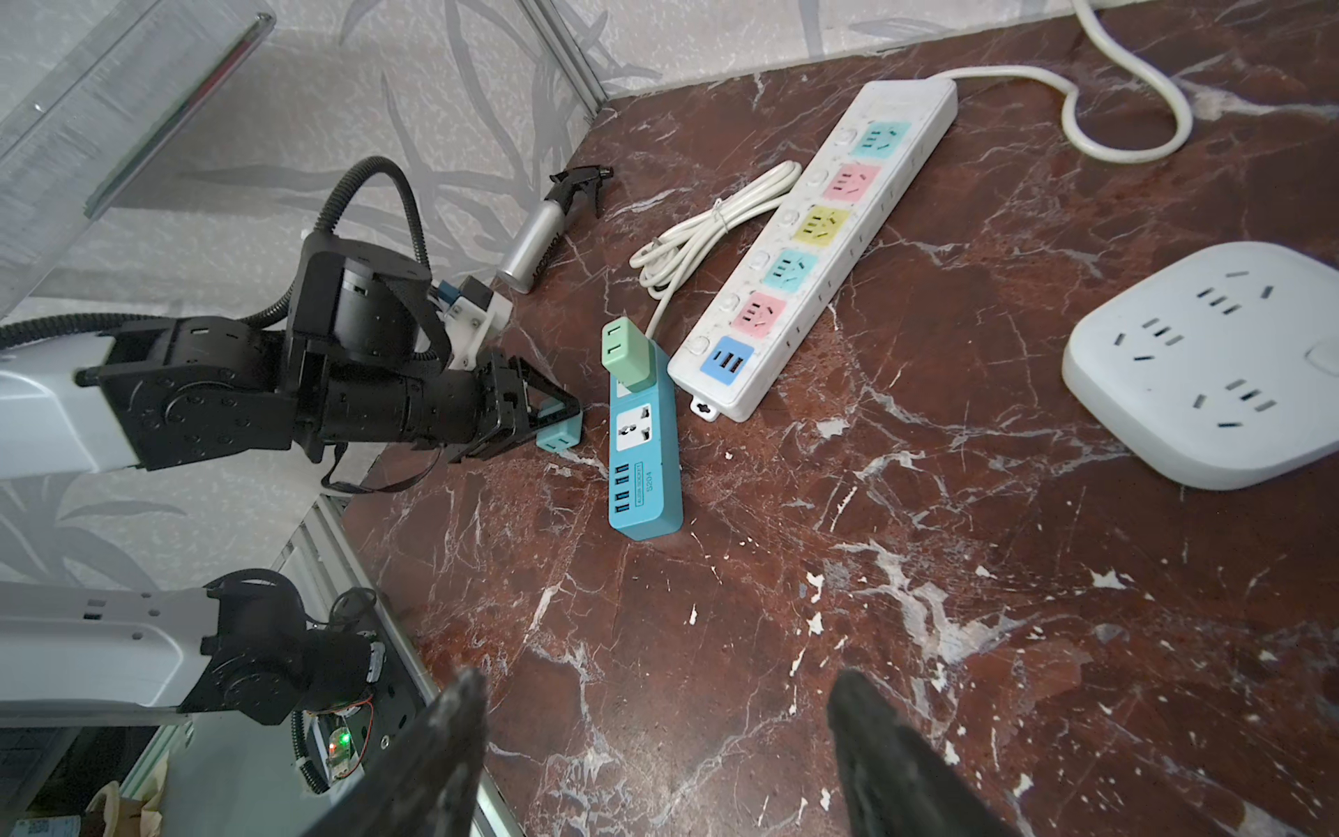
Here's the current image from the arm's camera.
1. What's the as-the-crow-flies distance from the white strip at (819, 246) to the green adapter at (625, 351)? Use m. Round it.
About 0.17 m
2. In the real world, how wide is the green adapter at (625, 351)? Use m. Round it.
About 0.06 m
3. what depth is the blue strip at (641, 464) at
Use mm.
About 373 mm
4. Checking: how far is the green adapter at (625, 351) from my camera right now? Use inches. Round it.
About 15 in
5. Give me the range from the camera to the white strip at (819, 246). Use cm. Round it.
About 37 cm
